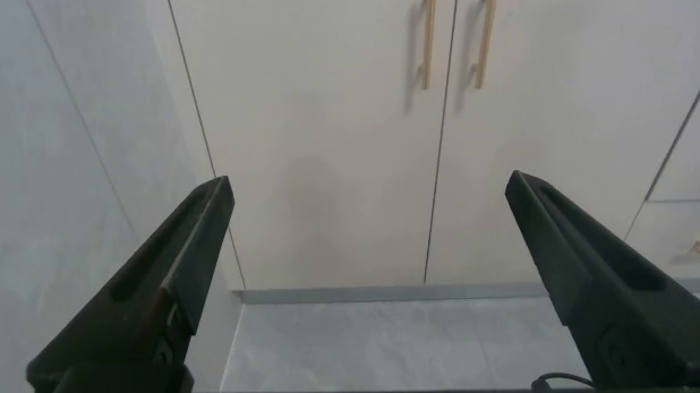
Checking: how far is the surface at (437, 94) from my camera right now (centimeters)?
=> 58.4 cm
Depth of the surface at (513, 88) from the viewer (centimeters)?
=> 58.3 cm
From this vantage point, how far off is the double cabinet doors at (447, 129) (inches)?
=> 24.3 in
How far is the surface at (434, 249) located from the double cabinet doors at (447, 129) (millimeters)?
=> 264 mm
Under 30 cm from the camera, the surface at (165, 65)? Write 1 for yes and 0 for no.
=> 0
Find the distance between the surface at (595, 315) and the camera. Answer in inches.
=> 3.2 in
